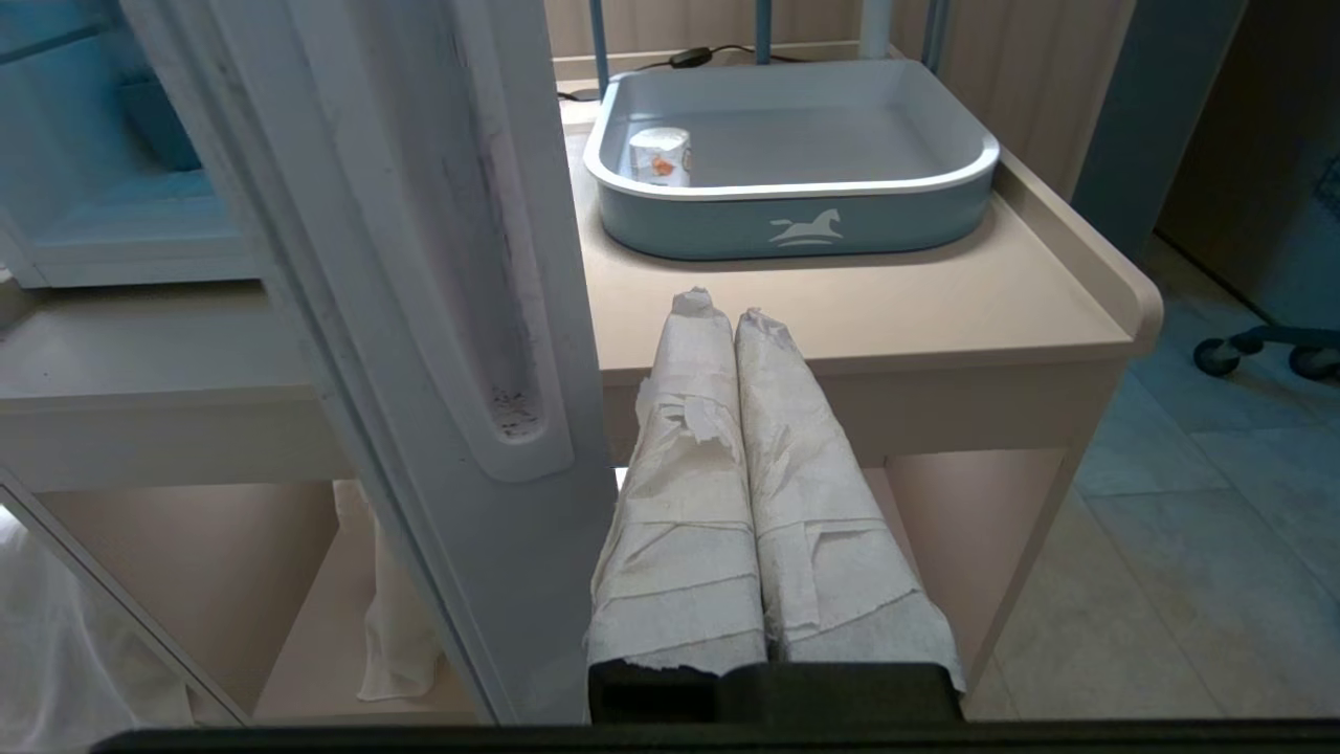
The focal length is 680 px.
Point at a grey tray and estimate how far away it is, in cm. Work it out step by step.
Position in the image: (795, 216)
Edge pixels: (589, 170), (999, 149)
Span in the image = sqrt((999 - 589)^2 + (170 - 149)^2) = 411 px
Physical span ≈ 33.1 cm
Depth = focal length * physical span / span in the image = 680 * 33.1 / 411 = 54.8 cm
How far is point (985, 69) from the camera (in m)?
0.985
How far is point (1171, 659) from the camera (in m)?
1.191
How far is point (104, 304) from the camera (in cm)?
53.5
